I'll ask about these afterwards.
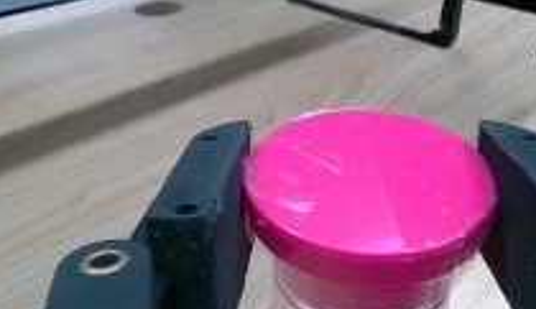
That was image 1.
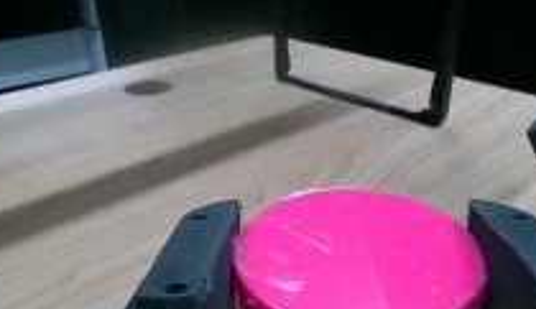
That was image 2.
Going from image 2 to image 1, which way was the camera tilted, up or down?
down
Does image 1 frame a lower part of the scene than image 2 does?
yes
